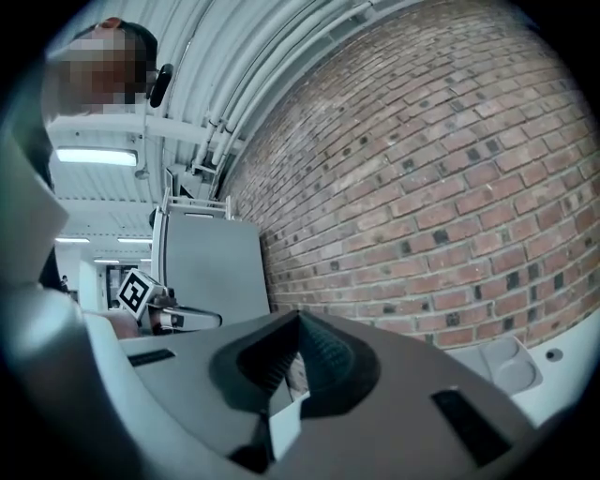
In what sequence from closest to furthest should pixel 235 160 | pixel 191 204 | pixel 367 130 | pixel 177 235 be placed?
1. pixel 367 130
2. pixel 177 235
3. pixel 191 204
4. pixel 235 160

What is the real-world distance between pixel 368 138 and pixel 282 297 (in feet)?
2.851

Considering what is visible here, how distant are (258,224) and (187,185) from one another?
5.149 ft

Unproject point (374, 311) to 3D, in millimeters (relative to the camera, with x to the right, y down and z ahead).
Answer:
(244, 244, 416)

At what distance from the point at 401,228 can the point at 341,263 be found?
9.62 inches

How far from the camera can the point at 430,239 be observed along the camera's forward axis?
1.032ft

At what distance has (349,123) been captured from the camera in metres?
0.495

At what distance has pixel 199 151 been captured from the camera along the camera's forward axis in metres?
1.191

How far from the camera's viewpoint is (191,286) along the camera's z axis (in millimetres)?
511

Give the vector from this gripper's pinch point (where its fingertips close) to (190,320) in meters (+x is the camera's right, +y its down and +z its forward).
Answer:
(-0.181, 0.083, 0.076)

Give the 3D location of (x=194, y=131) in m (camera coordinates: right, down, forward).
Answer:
(-1.219, -1.224, 1.133)

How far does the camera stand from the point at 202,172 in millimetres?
1536

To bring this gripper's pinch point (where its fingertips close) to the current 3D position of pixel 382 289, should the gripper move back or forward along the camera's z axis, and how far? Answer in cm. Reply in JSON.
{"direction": "forward", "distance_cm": 30.1}

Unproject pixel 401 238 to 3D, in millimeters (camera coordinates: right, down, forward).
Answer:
(300, -3, 374)

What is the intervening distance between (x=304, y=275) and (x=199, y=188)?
208.2cm

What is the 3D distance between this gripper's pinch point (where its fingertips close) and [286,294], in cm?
69.3

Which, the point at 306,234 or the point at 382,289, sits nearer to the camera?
the point at 382,289

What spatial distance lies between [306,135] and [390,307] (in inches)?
34.96

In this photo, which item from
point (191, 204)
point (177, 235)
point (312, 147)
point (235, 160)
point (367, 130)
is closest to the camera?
point (367, 130)

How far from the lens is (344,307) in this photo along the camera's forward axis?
498 millimetres

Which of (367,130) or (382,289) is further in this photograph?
(367,130)

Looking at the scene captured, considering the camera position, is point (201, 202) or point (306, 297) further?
point (201, 202)

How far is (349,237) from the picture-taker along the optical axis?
19.81 inches

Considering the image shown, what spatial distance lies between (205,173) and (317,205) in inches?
70.88

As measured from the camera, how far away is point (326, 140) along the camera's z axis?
58.1cm

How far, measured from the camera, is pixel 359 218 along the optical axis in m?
0.476

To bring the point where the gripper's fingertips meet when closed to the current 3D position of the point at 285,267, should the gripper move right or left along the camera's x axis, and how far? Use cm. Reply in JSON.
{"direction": "left", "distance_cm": 8.3}
